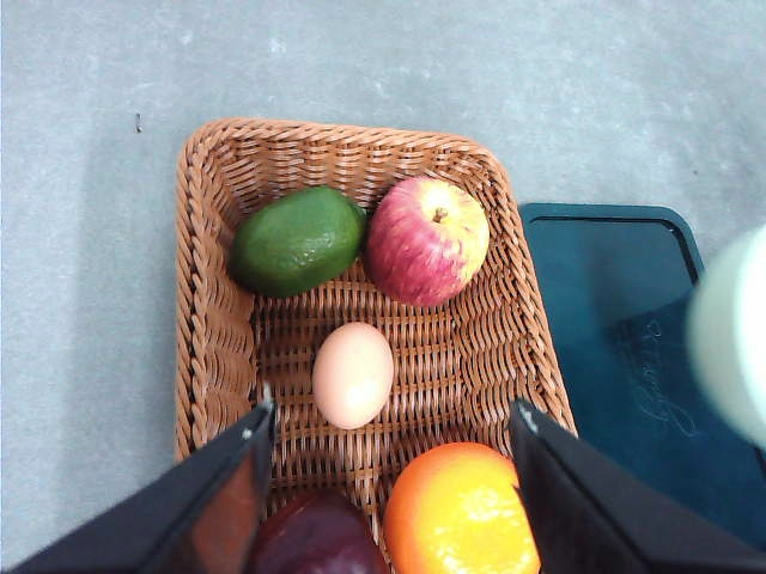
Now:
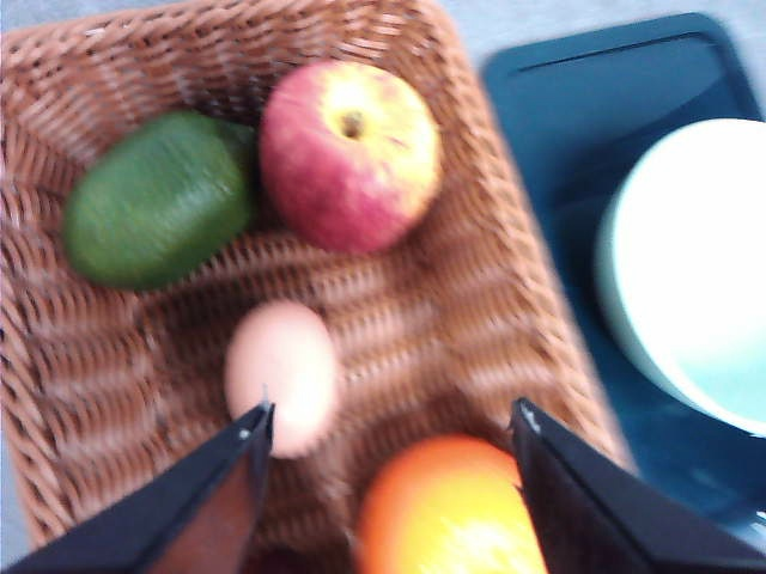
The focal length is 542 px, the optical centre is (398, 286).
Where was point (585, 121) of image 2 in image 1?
[582, 260]
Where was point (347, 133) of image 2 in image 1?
[436, 219]
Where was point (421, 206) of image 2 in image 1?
[470, 281]
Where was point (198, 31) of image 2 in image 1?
[348, 144]
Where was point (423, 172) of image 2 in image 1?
[480, 255]
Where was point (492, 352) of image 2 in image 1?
[504, 394]
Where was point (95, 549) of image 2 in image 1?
on the gripper
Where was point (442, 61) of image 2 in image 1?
[498, 194]
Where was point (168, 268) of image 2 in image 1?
[297, 281]
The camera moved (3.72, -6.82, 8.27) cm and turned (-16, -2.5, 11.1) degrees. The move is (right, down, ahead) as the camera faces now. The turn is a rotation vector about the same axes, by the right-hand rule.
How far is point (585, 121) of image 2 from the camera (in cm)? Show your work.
In image 1: (582, 260)
Lens distortion: small
Corrected for the turn = (582, 260) rotated by (16, 2.5, -11.1) degrees = (597, 60)
Parallax in y = 60 − 121 = -61 px
Pixels from centre = 60 − 286 = -226 px
Depth = (focal length × move down − pixels from centre × move ahead) / parallax = (542 × (-6.82) − (-226) × 8.27) / (-61) = (-3696.44 − (-1869.02)) / (-61) = -1827.42 / (-61) = 30.0 cm
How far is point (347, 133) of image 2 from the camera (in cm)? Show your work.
In image 1: (436, 219)
Lens distortion: small
Corrected for the turn = (436, 219) rotated by (16, 2.5, -11.1) degrees = (434, 47)
Parallax in x = 434 − 347 = 87 px
Pixels from centre = 434 − 398 = 36 px
Depth = (focal length × move right − pixels from centre × move ahead) / parallax = (542 × 3.72 − 36 × 8.27) / 87 = (2016.24 − 297.72) / 87 = 1718.52 / 87 = 19.8 cm
